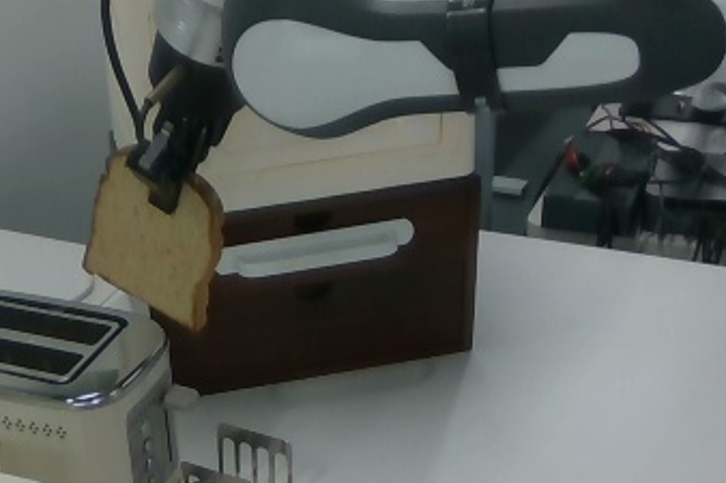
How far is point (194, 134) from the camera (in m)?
0.925
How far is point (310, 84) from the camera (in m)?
0.693
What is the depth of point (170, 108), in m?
0.893
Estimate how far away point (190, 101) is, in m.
0.881
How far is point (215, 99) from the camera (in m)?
0.878
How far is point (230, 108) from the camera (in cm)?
88.9
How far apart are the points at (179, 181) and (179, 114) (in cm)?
8.3
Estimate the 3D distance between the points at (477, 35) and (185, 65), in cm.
26.6
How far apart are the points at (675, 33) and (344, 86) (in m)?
0.164
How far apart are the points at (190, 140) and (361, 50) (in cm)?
27.1
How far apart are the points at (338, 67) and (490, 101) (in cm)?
8.0
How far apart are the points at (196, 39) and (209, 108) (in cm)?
6.4
